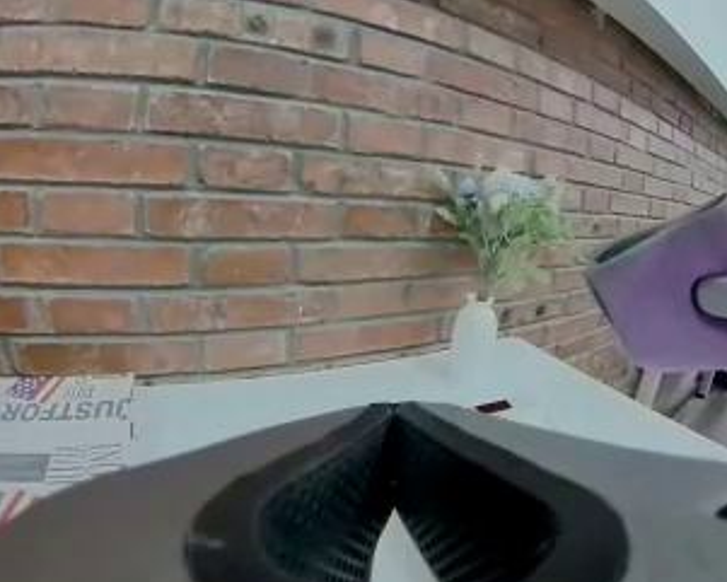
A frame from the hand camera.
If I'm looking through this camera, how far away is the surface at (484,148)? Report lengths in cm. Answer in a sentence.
In camera coordinates, the surface at (484,148) has a depth of 54.2 cm.
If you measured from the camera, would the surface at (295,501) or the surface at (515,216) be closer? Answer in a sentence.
Of the surface at (295,501) and the surface at (515,216), the shallower in depth is the surface at (295,501).
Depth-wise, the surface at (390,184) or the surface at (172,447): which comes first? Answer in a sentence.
In this photo, of the surface at (390,184) and the surface at (172,447), the one closer to the camera is the surface at (172,447).
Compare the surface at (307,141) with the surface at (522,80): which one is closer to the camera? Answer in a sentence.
Of the surface at (307,141) and the surface at (522,80), the camera is closer to the surface at (307,141).
